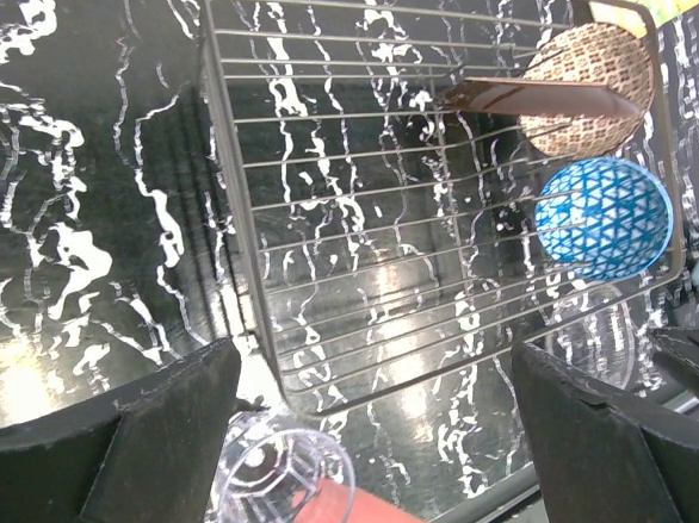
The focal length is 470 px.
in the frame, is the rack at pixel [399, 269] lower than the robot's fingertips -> no
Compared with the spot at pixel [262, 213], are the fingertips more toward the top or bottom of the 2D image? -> bottom
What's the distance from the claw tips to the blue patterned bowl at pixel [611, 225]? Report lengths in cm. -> 39.8 centimeters
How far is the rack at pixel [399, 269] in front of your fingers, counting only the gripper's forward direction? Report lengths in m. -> 0.199 meters
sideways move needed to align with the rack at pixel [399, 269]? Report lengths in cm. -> 1.4 centimeters to the right
